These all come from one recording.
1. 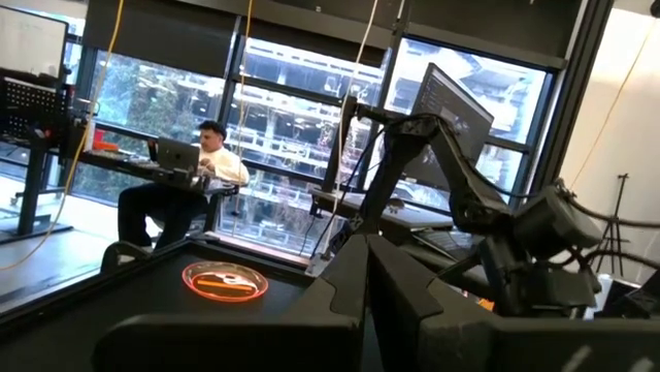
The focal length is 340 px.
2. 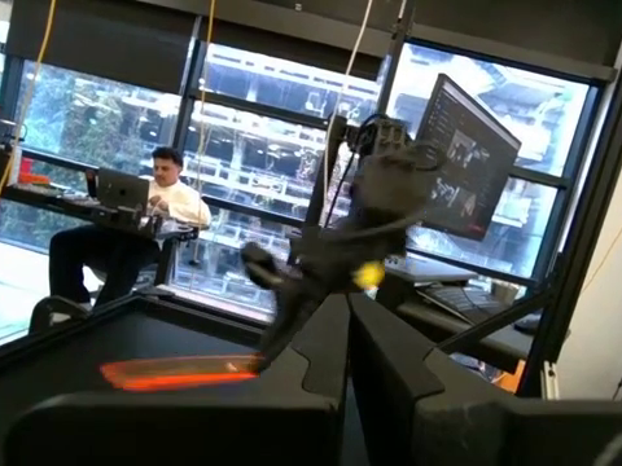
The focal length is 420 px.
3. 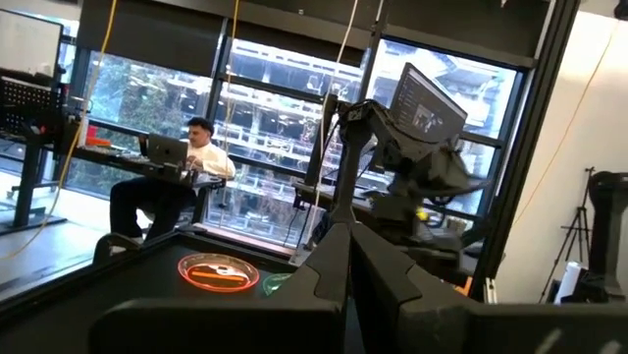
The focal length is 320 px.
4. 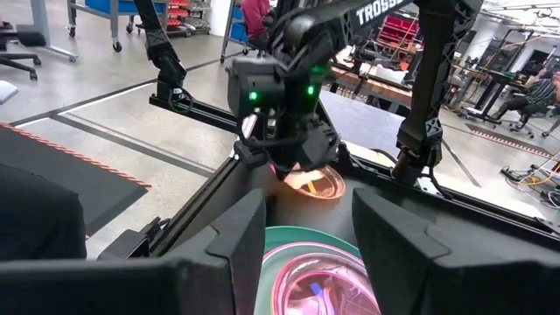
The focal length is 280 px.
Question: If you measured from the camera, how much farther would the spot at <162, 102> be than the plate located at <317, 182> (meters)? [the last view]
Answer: 0.13 m.

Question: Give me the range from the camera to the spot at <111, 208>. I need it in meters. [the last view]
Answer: 1.48 m.

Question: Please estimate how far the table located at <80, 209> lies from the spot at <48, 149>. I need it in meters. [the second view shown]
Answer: 1.49 m.

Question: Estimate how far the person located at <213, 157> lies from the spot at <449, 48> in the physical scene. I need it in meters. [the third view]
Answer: 2.33 m.

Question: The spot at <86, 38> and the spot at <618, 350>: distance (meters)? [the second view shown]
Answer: 4.61 m.

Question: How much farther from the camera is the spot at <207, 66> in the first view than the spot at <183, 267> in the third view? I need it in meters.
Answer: 2.29 m.

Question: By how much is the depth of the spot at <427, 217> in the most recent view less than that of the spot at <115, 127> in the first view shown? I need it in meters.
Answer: 2.44 m.

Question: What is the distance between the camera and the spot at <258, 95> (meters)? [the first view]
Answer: 3.00 m.

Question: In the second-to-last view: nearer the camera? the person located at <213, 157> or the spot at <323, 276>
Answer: The spot at <323, 276>.

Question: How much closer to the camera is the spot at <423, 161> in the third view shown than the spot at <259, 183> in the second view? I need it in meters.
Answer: 2.58 m.

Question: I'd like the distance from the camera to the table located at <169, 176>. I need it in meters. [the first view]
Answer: 1.94 m.

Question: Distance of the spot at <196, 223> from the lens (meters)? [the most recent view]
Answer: 0.40 m.

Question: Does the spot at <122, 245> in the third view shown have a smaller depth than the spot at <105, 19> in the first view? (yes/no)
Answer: Yes.

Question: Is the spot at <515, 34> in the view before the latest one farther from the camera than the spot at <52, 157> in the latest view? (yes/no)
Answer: Yes.

